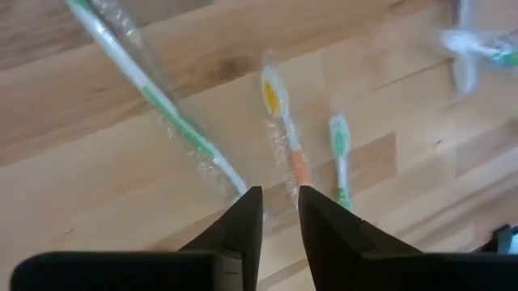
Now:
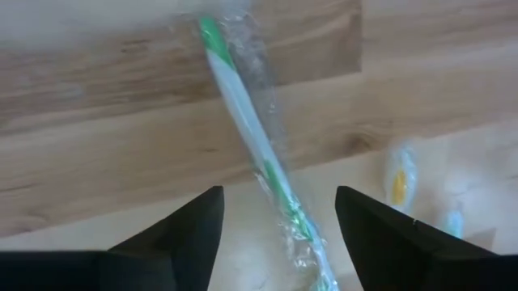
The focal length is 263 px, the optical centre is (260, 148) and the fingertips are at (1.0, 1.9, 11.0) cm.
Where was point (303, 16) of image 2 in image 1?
out of view
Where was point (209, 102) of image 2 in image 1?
[87, 47]
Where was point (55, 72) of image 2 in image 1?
out of view
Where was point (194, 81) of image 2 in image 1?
[68, 29]
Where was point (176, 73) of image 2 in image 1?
[49, 25]
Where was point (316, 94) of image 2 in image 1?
[180, 29]
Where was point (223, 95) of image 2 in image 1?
[96, 39]
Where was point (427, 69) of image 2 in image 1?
out of view
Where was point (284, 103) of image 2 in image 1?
[153, 41]
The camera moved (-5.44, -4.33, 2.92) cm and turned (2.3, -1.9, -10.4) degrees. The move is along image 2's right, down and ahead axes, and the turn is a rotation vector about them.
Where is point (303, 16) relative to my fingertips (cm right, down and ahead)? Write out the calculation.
Same point in image 1: out of view, so can't triangulate
Depth ~ 10.8 cm
Right of the camera = (x - centre x) * depth / focal length = (303 - 260) * 10.8 / 263 = 1.8 cm
Down from the camera = (y - centre y) * depth / focal length = (16 - 148) * 10.8 / 263 = -5.4 cm
From the fingertips = (right, down, depth) - fingertips = (1.8, -5.4, 10.8) - (1.0, 1.9, 11.0) = (0.8, -7.3, -0.2) cm
If I closed now, would that point be between the fingertips? no
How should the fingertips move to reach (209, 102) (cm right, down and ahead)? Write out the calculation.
Same point in image 1: (87, 47)
Lens distortion: small
Without the rotation = (87, 47) rotated by (-2.3, 1.9, 10.4) degrees = (121, 33)
Shift in x = 121 - 209 = -88 px
Pixels from centre = 121 - 260 = -139 px
Depth = (focal length * move right - pixels from centre * move ahead) / shift = (263 * (-5.44) - (-139) * 2.92) / (-88) = (-1430.72 - (-405.88)) / (-88) = -1024.84 / (-88) = 11.6 cm
Right of the camera = (x - centre x) * depth / focal length = (209 - 260) * 11.6 / 263 = -2.2 cm
Down from the camera = (y - centre y) * depth / focal length = (102 - 148) * 11.6 / 263 = -2.0 cm
From the fingertips = (right, down, depth) - fingertips = (-2.2, -2.0, 11.6) - (1.0, 1.9, 11.0) = (-3.2, -3.9, 0.6) cm
If I closed now, would that point be between the fingertips? no
